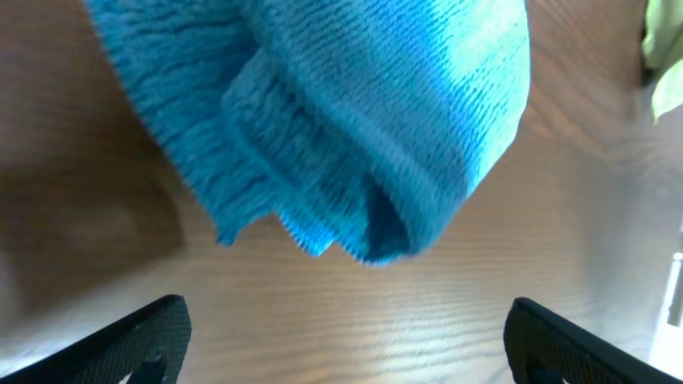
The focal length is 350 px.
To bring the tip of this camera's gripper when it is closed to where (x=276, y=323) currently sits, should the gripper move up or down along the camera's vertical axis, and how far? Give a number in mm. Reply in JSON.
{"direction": "down", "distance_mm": 20}

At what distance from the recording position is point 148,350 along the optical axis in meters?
0.078

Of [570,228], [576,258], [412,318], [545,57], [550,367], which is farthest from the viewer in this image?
[576,258]

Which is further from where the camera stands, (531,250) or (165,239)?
(531,250)

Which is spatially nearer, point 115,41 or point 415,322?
point 115,41

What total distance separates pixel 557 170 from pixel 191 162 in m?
0.288

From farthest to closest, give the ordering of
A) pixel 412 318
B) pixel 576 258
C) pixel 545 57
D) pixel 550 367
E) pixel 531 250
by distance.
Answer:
1. pixel 576 258
2. pixel 531 250
3. pixel 545 57
4. pixel 412 318
5. pixel 550 367

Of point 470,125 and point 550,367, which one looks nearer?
point 550,367

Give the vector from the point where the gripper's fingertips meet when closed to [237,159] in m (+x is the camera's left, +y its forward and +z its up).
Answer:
(0.029, 0.001, 0.043)

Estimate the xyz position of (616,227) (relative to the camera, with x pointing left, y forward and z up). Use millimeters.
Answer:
(-328, 413, -43)

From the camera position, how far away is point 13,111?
0.085 m

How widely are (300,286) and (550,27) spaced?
0.798ft

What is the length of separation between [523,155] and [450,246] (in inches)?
3.68

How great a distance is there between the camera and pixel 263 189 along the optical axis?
0.101 metres

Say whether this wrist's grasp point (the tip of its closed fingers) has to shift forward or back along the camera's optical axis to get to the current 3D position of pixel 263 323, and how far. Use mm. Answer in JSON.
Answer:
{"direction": "forward", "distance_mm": 42}

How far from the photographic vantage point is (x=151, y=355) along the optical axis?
7.9 centimetres

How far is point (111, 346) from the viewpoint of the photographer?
6.6 centimetres

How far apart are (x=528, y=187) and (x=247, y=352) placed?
22.4 cm

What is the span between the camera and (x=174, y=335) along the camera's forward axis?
0.089m

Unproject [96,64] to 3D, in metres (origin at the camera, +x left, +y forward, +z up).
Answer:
(0.067, 0.093, 0.035)

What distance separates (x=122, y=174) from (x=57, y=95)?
2.5cm

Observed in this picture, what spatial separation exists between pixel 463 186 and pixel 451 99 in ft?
0.089

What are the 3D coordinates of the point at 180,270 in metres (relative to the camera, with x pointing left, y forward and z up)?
(0.054, 0.115, -0.026)

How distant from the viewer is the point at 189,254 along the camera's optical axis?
0.116 metres

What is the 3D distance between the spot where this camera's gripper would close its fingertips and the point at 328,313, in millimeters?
65

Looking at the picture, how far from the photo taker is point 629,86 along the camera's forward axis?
0.361m

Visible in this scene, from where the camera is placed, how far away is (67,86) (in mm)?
90
